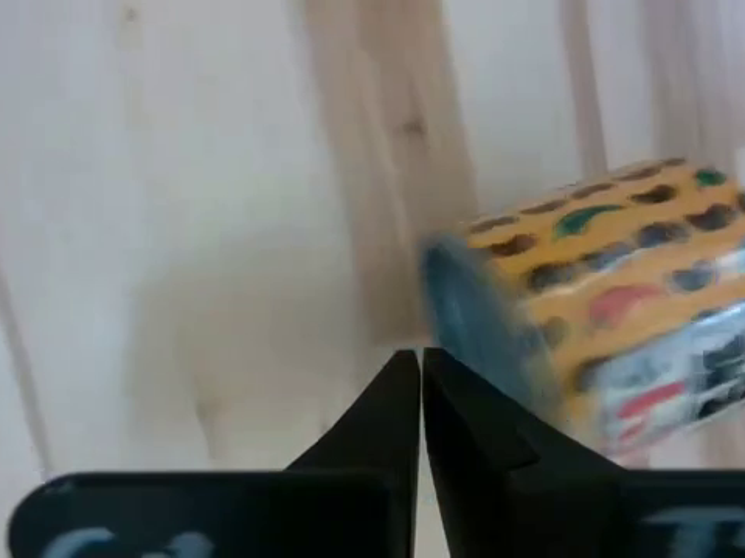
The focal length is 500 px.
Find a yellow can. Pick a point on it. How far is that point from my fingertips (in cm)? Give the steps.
Where the fingertips would meet: at (419, 372), depth ≈ 11.0 cm
Yellow can: at (621, 295), depth ≈ 9.6 cm
Ahead = object depth − fingertip depth = 9.6 − 11.0 = -1.4 cm
Right of the fingertips ≈ 3.8 cm
Down from the fingertips ≈ -1.7 cm
Straight-line distance = √(ahead² + right² + down²) = √((-1.4)² + 3.8² + (-1.7)²) = 4.4 cm
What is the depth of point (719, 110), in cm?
15.7
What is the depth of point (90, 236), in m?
0.14
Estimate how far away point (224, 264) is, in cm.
14.0
